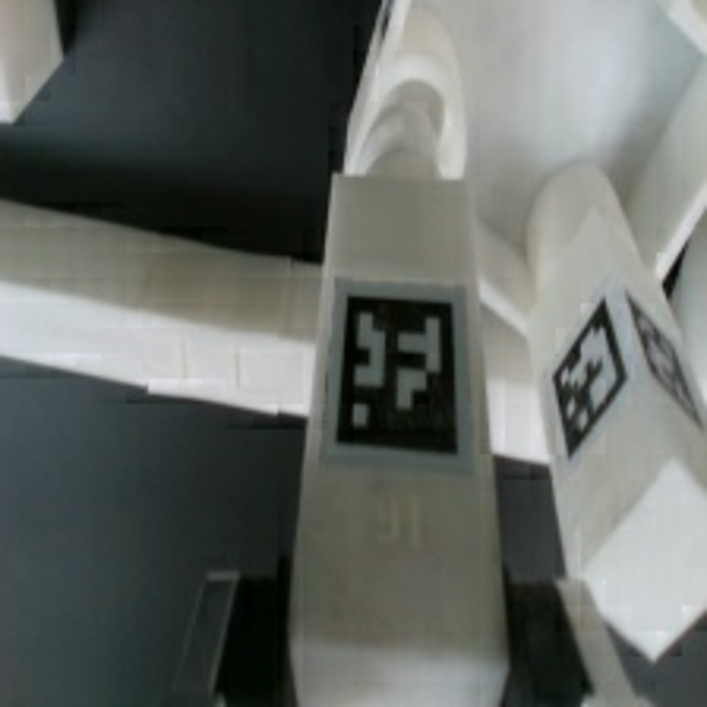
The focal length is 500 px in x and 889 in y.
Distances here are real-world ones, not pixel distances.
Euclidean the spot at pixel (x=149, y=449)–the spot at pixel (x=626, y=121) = 0.219 m.
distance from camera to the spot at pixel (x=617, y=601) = 0.123 m.
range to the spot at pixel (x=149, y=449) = 0.245 m.
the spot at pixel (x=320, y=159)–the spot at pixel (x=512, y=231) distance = 0.074 m.
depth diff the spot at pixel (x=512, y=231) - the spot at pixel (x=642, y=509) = 0.076 m.
